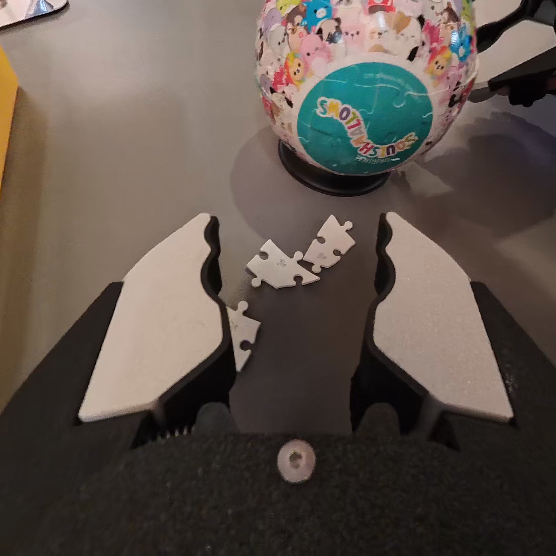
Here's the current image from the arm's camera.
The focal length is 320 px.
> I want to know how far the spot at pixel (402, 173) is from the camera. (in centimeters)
Estimated at 23.8 centimeters.
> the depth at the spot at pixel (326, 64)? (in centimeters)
13.3 centimeters.
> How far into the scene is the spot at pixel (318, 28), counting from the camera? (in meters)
The spot at pixel (318, 28) sits about 0.128 meters away.
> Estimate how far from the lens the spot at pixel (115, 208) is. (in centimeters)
Its depth is about 20.5 centimeters.
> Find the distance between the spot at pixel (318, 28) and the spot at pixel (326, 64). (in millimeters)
It's about 15 millimeters.
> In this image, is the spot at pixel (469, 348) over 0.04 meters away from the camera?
yep
